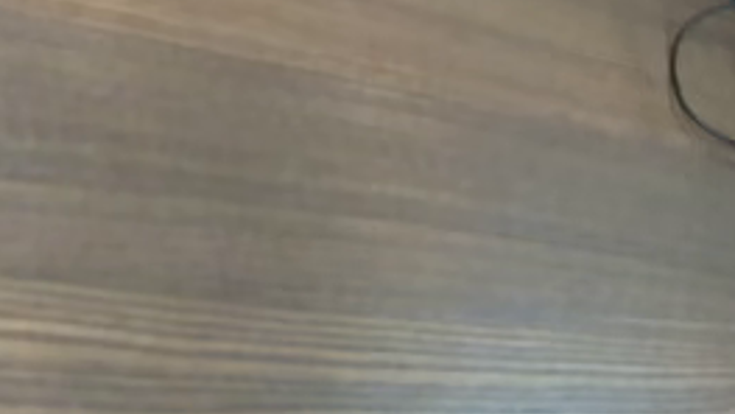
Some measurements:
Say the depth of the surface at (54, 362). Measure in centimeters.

31.1

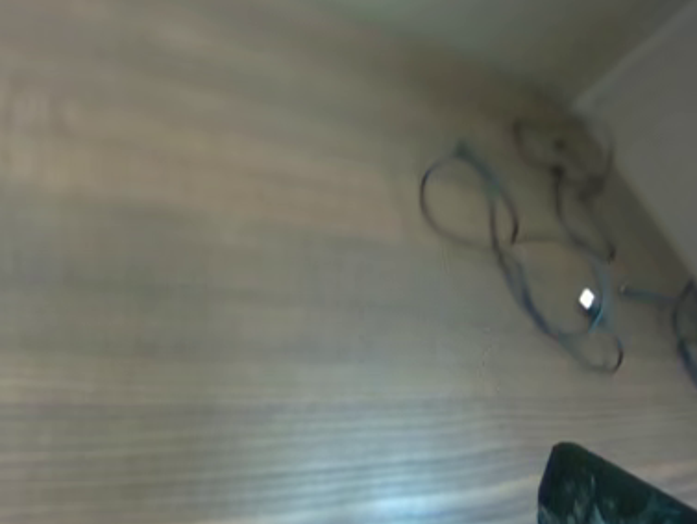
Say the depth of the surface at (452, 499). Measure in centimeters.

43.7

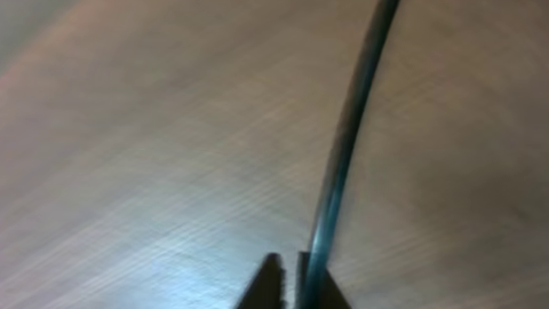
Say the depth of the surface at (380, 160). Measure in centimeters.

14.1

